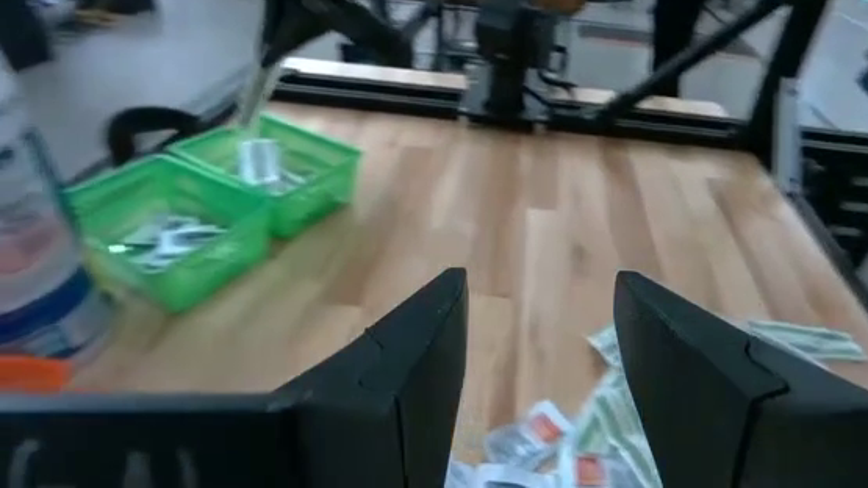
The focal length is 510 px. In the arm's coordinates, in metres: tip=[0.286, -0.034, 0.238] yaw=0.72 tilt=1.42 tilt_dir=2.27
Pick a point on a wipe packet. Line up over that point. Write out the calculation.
Wipe packet: at (520, 443)
Spot straight below the gripper: below the image
Gap right in the image ≈ 0.023 m
Gap up in the image ≈ 0.128 m
Image right, in the arm's axes = (cos(yaw), sin(yaw)) = (cos(0.72), sin(0.72)) = (0.752, 0.659)
Image up, in the arm's axes = (-sin(yaw), cos(yaw)) = (-0.659, 0.752)
Move = gap right * image right + gap up * image up = 0.023 * (0.752, 0.659) + 0.128 * (-0.659, 0.752) = (-0.067, 0.111) m
Target = tip + move = (0.286, -0.034) + (-0.067, 0.111) = (0.219, 0.077) m
Length of the move = sqrt((-0.067)^2 + 0.111^2) = 0.130 m
Lined up before the move (within 0.02 m)? 0.130 >= 0.02, so no
